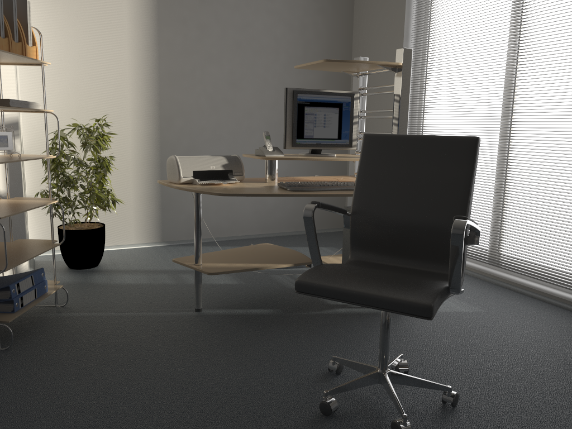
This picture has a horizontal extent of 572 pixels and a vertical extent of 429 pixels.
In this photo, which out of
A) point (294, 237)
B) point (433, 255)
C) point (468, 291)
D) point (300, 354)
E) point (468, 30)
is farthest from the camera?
point (294, 237)

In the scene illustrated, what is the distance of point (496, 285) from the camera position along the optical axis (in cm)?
351

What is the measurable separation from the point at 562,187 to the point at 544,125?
17.2 inches

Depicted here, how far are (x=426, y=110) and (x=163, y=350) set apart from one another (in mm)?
2959

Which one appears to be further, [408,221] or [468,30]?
[468,30]

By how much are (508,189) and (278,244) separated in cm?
201

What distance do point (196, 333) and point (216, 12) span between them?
9.78 feet

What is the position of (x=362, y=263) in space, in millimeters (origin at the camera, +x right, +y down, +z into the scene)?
(327, 212, 2125)

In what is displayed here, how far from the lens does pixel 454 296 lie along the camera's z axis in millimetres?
3254

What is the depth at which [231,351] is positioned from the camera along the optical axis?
7.79 ft

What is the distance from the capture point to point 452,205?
195 cm

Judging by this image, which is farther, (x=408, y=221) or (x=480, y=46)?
(x=480, y=46)

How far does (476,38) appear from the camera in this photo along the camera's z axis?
3.82 metres

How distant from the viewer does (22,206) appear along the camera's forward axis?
254 cm

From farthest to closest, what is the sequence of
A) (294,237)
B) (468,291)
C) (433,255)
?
(294,237) > (468,291) > (433,255)

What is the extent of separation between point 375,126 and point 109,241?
2.64 m

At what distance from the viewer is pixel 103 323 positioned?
2680mm

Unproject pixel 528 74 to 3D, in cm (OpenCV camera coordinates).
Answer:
(168, -97, 344)

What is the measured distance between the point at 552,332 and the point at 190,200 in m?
3.05

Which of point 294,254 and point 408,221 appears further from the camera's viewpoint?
point 294,254

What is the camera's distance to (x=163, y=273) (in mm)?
3597

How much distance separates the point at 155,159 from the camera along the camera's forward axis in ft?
14.2

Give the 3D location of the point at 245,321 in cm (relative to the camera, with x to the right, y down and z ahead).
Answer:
(-22, 59, 275)
